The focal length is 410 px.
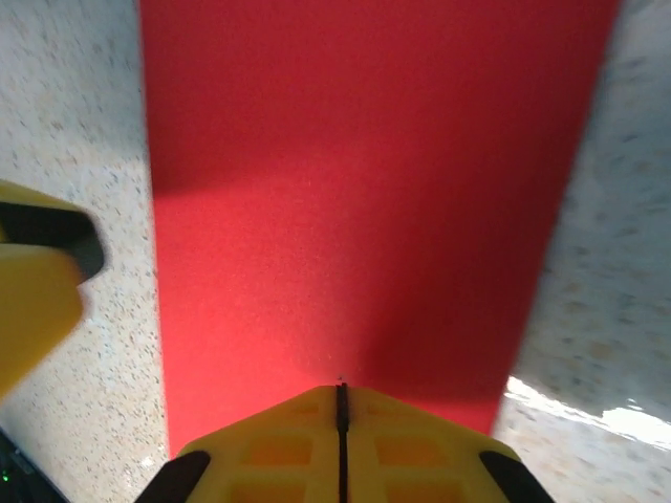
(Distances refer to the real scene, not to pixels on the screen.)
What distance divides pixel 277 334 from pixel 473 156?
74 mm

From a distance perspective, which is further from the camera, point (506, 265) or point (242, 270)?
point (242, 270)

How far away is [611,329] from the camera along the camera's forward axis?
0.274 ft

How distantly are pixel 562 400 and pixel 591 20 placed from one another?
78 mm

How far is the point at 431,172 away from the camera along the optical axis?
0.286ft

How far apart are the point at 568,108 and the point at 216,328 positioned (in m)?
0.115

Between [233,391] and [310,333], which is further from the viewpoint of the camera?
[233,391]

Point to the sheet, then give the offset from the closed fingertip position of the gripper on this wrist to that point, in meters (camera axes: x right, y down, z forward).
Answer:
[356,189], offset (0.003, -0.050, 0.004)

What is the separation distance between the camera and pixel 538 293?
0.296 feet

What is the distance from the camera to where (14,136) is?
8.95 inches

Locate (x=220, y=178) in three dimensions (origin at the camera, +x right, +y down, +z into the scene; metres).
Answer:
(-0.034, -0.023, 0.121)

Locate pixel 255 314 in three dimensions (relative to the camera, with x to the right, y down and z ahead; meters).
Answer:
(-0.025, 0.018, 0.124)

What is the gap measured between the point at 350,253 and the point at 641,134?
6.2 cm

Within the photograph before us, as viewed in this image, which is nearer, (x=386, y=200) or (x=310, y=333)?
(x=386, y=200)

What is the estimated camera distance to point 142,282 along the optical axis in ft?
0.616

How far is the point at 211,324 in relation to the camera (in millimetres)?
137

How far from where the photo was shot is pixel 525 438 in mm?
100

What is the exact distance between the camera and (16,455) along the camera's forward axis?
414mm
